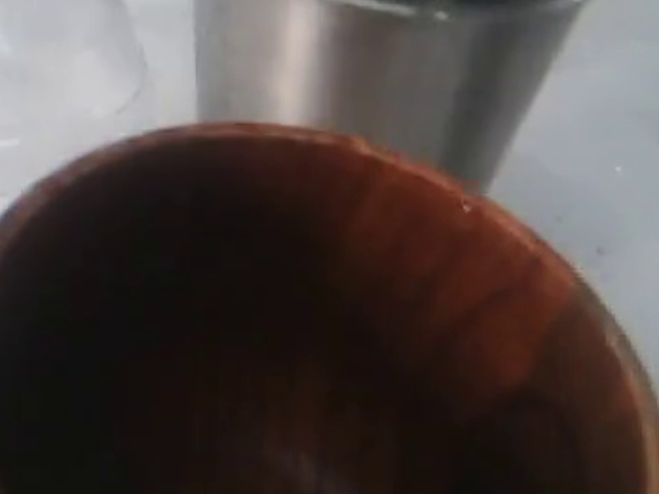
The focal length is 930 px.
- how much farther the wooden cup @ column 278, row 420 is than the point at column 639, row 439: 1.6 inches
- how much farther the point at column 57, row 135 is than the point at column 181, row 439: 5.7 inches
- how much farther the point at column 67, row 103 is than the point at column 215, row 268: 6.2 inches
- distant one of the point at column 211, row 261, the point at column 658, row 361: the point at column 658, row 361
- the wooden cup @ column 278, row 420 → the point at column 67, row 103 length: 6.8 inches
